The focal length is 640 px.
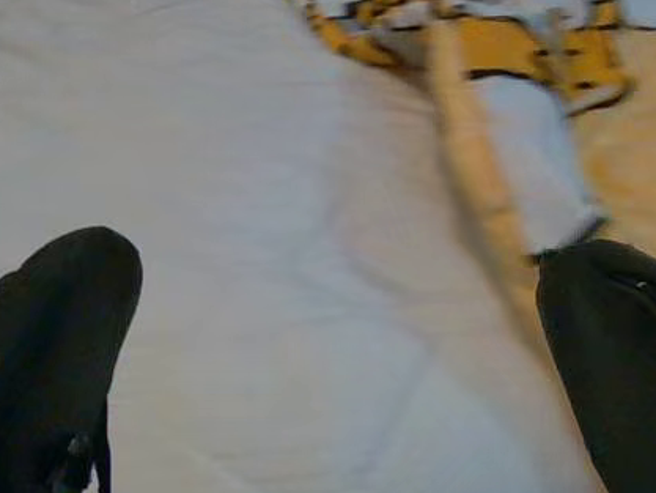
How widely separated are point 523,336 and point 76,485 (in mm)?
296

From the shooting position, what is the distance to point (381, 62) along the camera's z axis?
1.766 ft

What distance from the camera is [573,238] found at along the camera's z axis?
0.971ft

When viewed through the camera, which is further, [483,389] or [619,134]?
[619,134]

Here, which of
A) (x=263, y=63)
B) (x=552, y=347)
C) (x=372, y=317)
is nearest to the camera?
(x=552, y=347)

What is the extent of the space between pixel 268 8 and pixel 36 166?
29.9cm

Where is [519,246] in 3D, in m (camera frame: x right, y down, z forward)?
(0.091, 0.000, 0.310)

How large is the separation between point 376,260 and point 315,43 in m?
0.282

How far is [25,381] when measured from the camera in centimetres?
6.4

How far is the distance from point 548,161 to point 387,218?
0.374ft

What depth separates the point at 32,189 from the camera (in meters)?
0.444

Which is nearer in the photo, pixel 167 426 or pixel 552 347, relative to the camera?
pixel 552 347

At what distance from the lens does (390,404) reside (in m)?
0.316

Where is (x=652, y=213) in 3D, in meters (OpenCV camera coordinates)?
(0.174, -0.018, 0.355)

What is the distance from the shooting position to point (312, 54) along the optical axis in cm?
56.6

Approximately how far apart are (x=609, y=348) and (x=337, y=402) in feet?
0.795

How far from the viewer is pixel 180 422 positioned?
309 millimetres

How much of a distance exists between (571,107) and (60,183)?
35.9 centimetres

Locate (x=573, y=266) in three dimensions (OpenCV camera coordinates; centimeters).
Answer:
(3.5, 0.3, 9.5)

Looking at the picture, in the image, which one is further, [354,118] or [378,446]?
[354,118]

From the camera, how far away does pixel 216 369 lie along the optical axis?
0.329 m

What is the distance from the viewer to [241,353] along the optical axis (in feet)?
1.102

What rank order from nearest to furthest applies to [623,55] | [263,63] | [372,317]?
[372,317] < [623,55] < [263,63]
